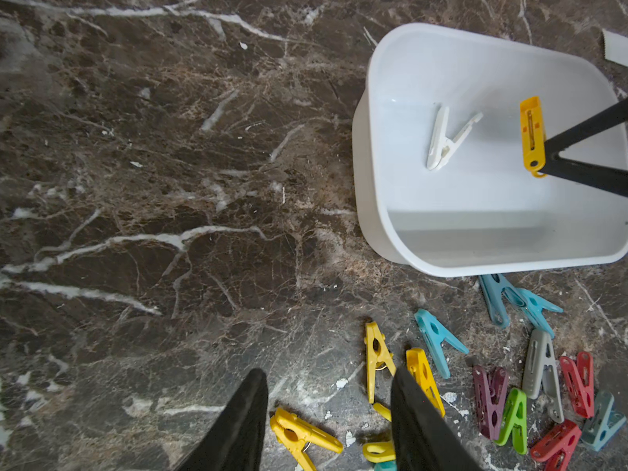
Question: How much left-right adjustment before the fingers are lined up with the yellow clothespin @ (296, 432), in centimetres? Positive means right.
Answer: -2.2

Question: Estimate the distance between the fingertips and the red clothespin @ (578, 373). (in centimetres)
Answer: 30.3

Question: Which side of the fingers is the white clothespin @ (445, 146) on, and how far over, in centimetres? Positive means right.
Answer: 10.6

Question: How far in front of the end effector tip, along its axis, is the white clothespin @ (445, 146), in centimetres?
Answer: 18.3

